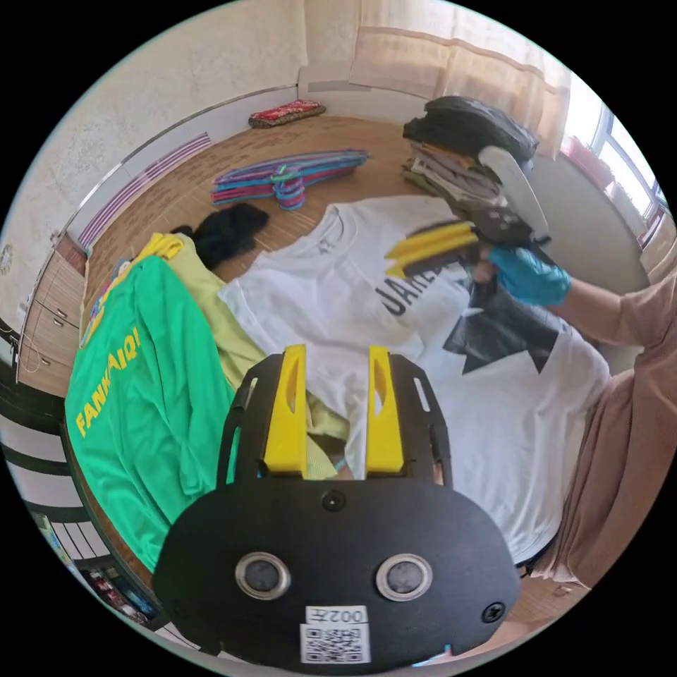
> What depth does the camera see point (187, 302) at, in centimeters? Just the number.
32.7
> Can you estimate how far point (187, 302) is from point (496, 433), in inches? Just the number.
26.6
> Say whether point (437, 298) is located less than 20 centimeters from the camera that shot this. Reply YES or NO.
NO
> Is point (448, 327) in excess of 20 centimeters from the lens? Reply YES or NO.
YES
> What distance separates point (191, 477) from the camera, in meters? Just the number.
0.212
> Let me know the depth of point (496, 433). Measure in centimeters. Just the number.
30.5
